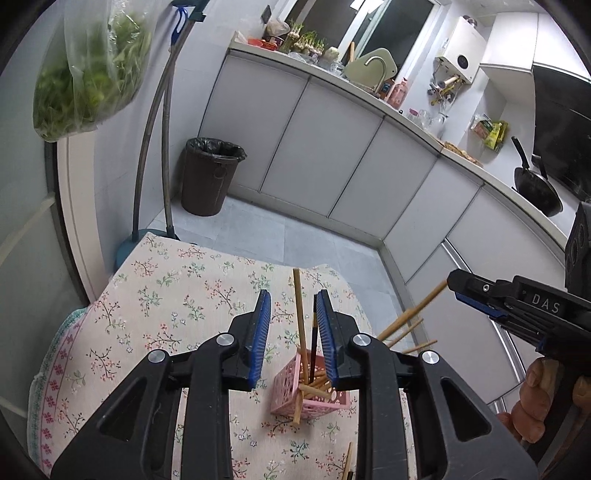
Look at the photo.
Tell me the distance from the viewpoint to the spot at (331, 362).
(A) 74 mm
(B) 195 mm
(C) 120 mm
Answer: (A)
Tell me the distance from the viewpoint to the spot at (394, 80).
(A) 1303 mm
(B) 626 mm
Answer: (A)
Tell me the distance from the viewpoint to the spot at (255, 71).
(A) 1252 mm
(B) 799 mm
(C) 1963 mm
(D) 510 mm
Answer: (B)
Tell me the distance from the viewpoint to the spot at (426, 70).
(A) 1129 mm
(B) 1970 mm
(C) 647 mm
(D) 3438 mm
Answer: (A)
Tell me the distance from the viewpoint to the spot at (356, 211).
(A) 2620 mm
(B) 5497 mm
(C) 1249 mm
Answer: (C)
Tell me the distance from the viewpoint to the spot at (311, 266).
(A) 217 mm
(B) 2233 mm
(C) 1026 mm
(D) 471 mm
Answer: (C)
